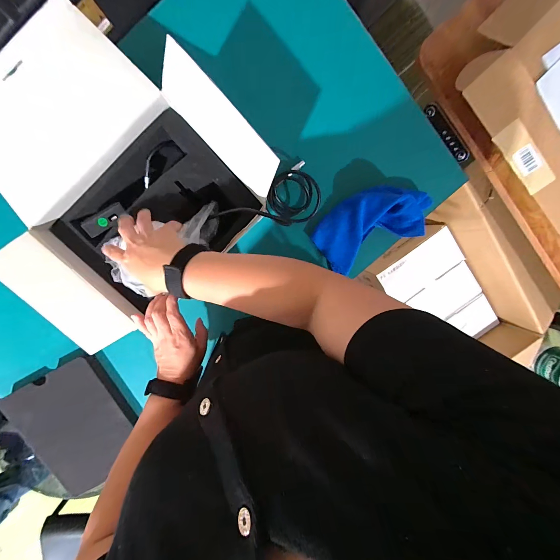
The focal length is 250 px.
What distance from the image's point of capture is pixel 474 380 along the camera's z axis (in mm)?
212

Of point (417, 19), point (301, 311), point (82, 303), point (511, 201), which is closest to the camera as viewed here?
point (301, 311)

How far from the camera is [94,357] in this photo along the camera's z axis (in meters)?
0.481

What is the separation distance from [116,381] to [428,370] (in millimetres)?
545

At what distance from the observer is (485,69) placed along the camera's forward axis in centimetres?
41.7

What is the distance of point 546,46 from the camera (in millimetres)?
401

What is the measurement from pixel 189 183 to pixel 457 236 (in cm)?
79.6

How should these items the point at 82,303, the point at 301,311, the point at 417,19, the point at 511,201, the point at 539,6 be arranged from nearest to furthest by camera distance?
the point at 301,311 < the point at 82,303 < the point at 539,6 < the point at 511,201 < the point at 417,19

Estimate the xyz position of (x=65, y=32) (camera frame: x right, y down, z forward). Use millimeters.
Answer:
(-306, -354, 356)

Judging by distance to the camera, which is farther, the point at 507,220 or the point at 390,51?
the point at 390,51

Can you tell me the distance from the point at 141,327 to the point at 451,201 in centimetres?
84.6

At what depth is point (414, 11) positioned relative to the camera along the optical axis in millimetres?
1001

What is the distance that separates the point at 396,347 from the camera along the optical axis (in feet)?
0.879

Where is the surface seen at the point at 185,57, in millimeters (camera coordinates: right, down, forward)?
(-110, -258, 289)

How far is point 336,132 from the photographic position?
47.8cm

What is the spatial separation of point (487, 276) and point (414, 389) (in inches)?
29.11

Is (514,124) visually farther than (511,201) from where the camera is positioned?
No

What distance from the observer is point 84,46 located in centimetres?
36.0

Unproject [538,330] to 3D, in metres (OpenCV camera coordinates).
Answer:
(0.751, 0.146, 0.724)

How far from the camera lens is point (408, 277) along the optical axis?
79.6 centimetres

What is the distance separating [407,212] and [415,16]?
3.711 feet

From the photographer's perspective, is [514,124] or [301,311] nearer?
[301,311]

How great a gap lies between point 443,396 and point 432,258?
66.8cm
